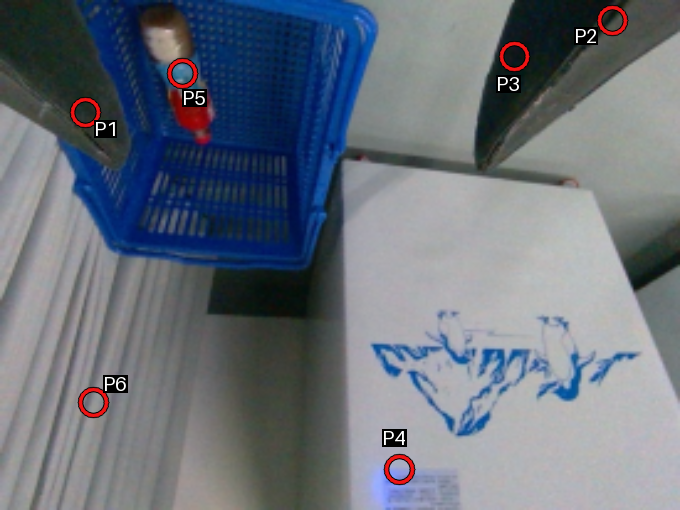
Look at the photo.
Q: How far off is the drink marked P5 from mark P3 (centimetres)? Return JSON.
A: {"value_cm": 62.3}
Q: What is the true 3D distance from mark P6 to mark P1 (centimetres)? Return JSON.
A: {"value_cm": 60.1}
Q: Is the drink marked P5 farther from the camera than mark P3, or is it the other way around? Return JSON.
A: {"value": "drink marked P5"}
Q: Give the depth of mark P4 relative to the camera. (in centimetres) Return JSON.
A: {"value_cm": 52.0}
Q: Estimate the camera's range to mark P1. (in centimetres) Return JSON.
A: {"value_cm": 8.5}
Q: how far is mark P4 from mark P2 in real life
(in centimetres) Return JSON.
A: {"value_cm": 55.3}
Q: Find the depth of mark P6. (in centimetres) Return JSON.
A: {"value_cm": 56.3}
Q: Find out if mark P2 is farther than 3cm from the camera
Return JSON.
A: {"value": true}
